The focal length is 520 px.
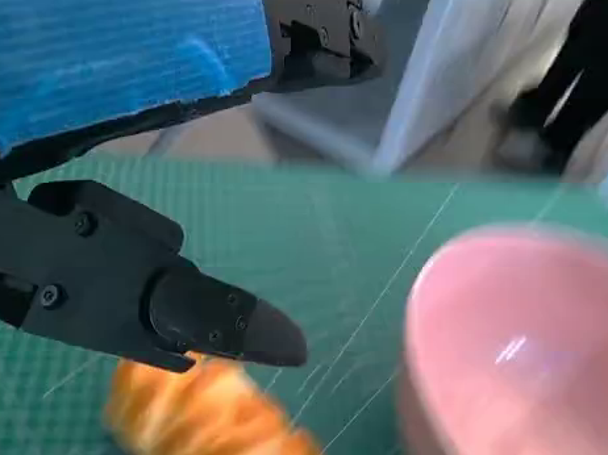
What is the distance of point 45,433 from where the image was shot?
9.93 inches

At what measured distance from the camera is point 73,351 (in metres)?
0.289

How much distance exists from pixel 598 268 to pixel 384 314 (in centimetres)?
13.4

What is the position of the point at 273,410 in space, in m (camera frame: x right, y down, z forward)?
(-0.016, 0.092, 0.258)

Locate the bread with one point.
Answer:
[209, 447]

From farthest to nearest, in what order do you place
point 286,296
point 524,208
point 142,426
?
point 524,208 > point 286,296 > point 142,426

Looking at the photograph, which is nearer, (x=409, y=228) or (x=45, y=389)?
(x=45, y=389)

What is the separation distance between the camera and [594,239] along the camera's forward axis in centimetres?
49.1

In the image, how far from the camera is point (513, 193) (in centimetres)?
52.4

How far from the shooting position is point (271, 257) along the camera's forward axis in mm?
383

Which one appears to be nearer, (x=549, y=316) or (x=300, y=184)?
(x=549, y=316)

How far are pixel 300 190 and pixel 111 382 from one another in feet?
0.801

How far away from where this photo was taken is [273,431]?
0.245m

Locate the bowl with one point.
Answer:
(563,383)

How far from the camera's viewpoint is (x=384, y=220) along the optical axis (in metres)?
0.446

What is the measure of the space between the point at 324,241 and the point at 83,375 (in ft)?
0.662

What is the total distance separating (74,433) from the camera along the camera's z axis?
256 millimetres

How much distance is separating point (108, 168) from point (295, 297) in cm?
19.1

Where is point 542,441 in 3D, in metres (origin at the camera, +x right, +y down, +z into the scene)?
(0.138, 0.124, 0.302)
